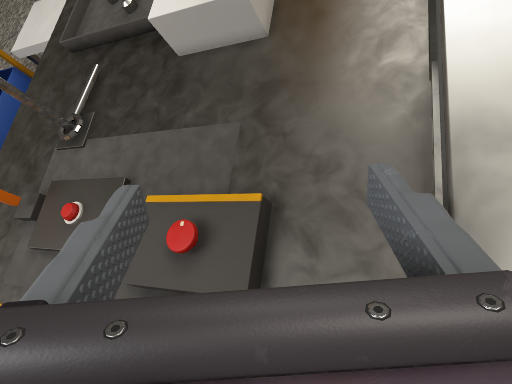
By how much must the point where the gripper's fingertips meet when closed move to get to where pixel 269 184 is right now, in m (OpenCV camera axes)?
(0.026, -0.015, 0.537)

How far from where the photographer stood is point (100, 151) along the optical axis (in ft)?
3.119

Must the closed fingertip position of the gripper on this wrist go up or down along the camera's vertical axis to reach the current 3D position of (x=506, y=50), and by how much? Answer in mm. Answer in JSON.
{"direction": "up", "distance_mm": 57}

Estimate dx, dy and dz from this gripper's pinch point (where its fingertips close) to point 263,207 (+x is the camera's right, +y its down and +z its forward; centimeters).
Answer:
(1.4, 2.7, 48.1)

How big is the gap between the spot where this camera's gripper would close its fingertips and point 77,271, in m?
0.080

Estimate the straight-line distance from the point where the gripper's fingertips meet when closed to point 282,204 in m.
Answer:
0.512

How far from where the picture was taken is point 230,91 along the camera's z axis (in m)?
0.841

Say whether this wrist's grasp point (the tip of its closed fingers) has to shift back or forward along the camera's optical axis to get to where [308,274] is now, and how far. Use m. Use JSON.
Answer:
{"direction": "forward", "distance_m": 0.439}

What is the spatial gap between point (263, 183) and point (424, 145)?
0.956 feet

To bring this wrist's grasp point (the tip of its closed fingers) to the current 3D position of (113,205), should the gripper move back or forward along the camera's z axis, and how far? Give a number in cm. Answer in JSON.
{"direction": "back", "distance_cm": 2.0}

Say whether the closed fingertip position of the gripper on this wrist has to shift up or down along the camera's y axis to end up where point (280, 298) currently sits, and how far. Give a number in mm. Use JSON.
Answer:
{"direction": "down", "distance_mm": 21}

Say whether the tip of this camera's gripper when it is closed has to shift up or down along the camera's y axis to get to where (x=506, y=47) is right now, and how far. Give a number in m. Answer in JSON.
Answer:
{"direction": "up", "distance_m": 0.058}

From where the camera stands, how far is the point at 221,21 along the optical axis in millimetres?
836

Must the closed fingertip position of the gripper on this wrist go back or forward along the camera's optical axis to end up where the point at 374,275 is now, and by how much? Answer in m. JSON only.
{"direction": "forward", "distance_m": 0.397}

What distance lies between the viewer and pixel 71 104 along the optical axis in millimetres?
1098

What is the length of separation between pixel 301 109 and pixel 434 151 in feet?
0.927

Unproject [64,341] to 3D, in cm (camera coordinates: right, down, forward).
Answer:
(-3.6, 2.8, 6.9)

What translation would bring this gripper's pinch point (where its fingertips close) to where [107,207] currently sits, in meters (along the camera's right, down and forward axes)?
(-0.058, 0.005, -0.020)

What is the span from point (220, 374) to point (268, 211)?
23.81 inches

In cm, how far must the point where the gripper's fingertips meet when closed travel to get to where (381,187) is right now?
5.4
